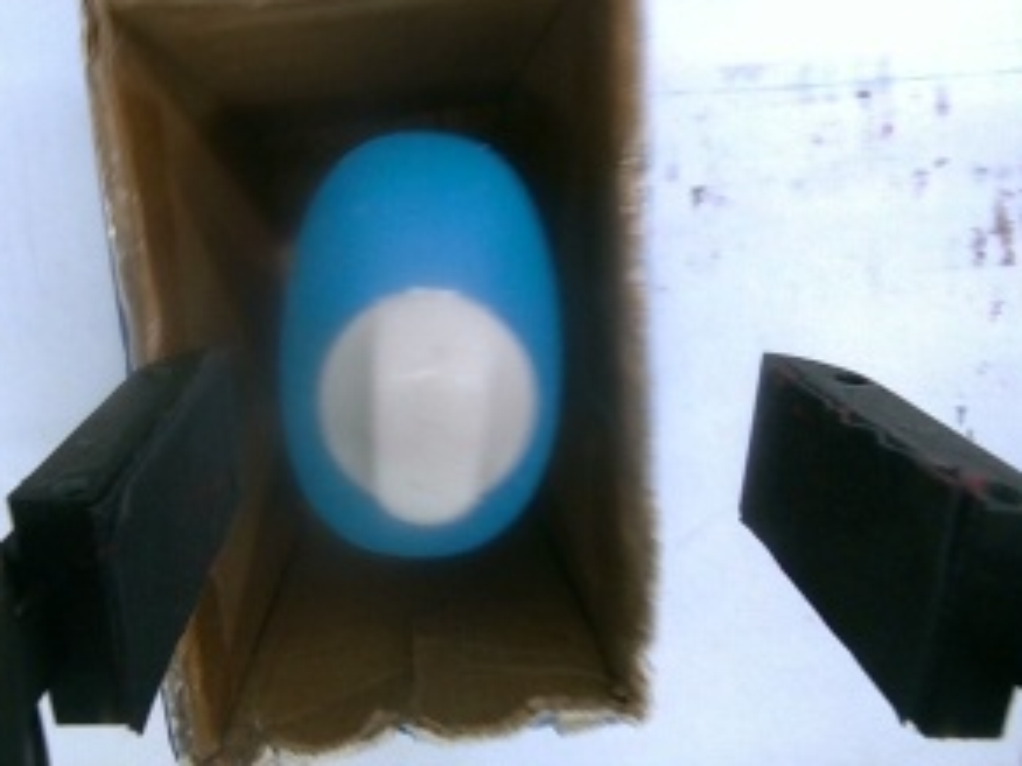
**Question:** Pick the nearer of the box at pixel column 180, row 152 and the blue bottle at pixel column 425, row 257.
**Answer:** The blue bottle is in front.

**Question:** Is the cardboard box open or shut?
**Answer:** The cardboard box is open at the top.

**Question:** The white cap at pixel column 425, row 403 from the blue bottle at pixel column 425, row 257, distance?
**Answer:** About 0.031 m.

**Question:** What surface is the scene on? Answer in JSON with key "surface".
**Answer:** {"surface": "white surface with dark marks"}

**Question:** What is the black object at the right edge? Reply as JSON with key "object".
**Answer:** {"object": "gripper finger"}

**Question:** Please check if the white cap at pixel column 425, row 403's width goes beyond 0.02 m. (yes/no)
**Answer:** Yes.

